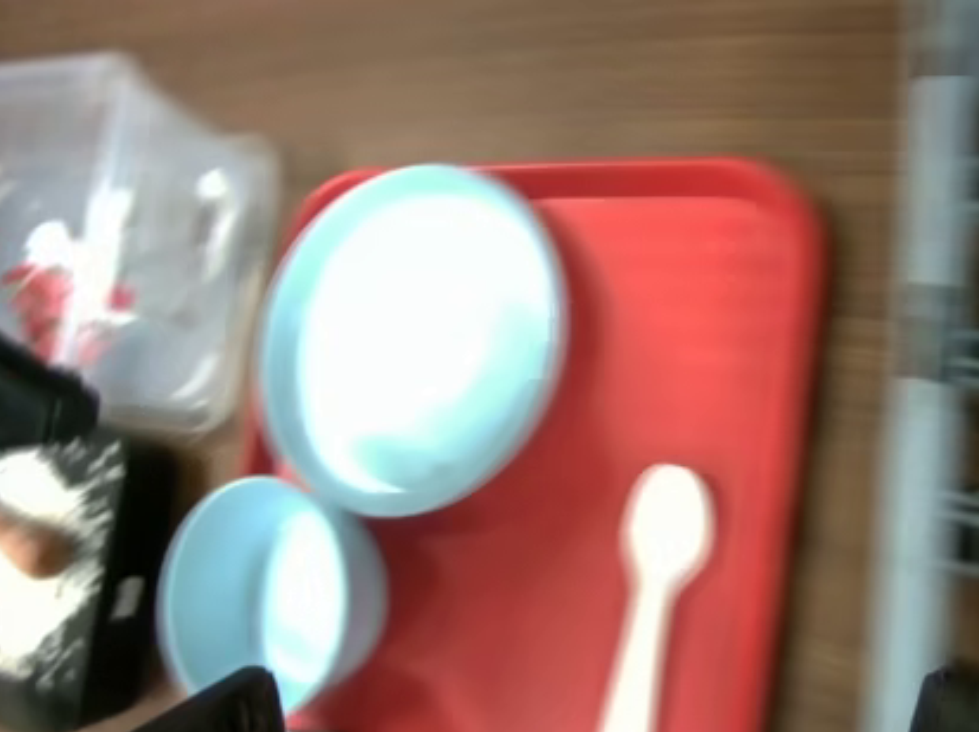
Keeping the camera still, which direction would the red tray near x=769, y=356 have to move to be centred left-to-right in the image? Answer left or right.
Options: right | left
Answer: left
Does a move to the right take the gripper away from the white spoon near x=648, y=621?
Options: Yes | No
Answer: No
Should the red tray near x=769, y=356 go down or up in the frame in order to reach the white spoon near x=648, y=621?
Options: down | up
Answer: down
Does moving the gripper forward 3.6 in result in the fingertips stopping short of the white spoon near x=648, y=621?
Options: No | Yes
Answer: Yes
